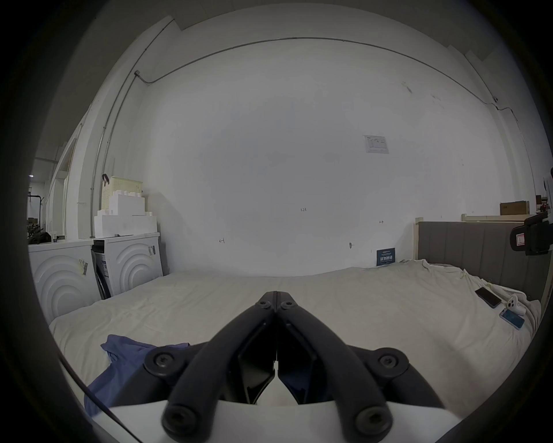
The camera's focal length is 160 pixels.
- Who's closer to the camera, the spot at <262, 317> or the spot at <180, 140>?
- The spot at <262, 317>
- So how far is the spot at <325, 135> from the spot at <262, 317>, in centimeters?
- About 135.1 cm
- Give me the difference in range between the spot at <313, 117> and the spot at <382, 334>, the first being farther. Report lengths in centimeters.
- About 78.0 cm
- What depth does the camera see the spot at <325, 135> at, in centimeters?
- About 114.1 cm
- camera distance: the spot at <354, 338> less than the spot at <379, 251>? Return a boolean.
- True
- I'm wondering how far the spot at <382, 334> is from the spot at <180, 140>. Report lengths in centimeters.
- About 197.0 cm
